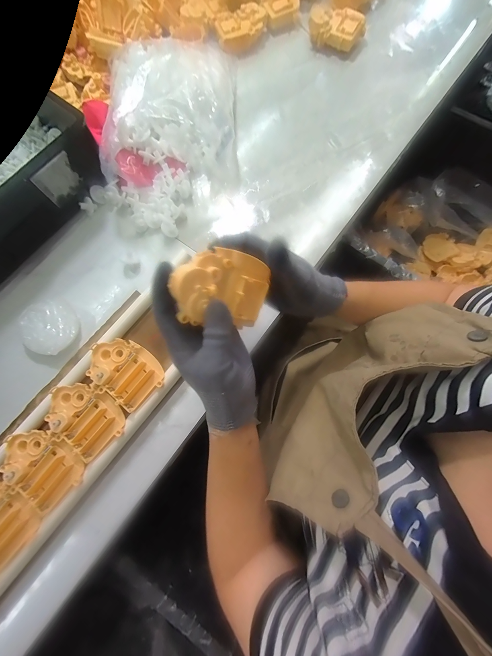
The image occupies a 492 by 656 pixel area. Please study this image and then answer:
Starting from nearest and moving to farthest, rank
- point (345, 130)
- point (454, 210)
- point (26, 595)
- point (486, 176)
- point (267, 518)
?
point (267, 518) → point (26, 595) → point (345, 130) → point (486, 176) → point (454, 210)

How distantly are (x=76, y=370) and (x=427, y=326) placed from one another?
419 millimetres

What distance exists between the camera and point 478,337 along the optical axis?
20.9cm

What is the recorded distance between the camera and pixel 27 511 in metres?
0.313

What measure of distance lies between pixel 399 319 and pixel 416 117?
0.440 metres

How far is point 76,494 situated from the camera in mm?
319

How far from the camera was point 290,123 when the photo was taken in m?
0.474

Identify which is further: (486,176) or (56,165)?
(486,176)

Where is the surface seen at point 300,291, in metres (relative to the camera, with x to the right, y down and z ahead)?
(0.055, -0.038, 0.264)

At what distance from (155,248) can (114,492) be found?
1.174ft

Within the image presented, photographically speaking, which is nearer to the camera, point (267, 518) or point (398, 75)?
point (267, 518)

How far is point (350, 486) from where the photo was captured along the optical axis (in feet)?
0.638

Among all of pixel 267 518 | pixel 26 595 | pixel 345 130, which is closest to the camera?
pixel 267 518

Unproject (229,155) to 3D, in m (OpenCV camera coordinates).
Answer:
(-0.028, -0.300, 0.450)

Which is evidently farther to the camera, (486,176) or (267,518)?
(486,176)

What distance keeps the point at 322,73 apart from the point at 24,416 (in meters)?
0.785

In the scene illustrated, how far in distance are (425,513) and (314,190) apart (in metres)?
0.443

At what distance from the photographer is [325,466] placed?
21.7 centimetres

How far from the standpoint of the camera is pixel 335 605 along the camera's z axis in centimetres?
16.7

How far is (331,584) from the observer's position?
17.8 cm

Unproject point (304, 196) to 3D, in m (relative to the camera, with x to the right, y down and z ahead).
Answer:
(0.098, -0.219, 0.431)

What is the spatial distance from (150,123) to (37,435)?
1.557 feet

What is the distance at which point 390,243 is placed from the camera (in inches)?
26.04
